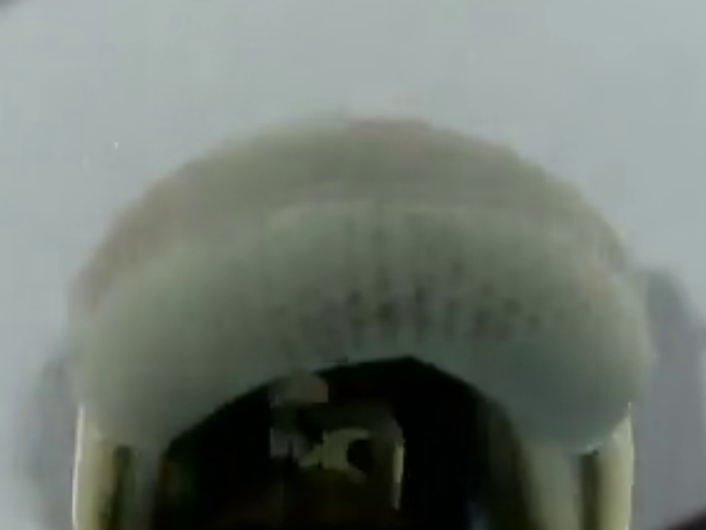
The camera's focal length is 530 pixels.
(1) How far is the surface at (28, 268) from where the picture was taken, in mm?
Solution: 137 mm.
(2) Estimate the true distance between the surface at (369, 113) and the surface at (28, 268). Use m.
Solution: My estimate is 0.113 m.
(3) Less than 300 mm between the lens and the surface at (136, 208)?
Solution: Yes
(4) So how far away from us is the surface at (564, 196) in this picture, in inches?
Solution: Its depth is about 6.2 in.
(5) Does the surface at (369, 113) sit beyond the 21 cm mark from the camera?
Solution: No
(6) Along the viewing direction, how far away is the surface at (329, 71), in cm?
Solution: Its depth is about 15.7 cm.
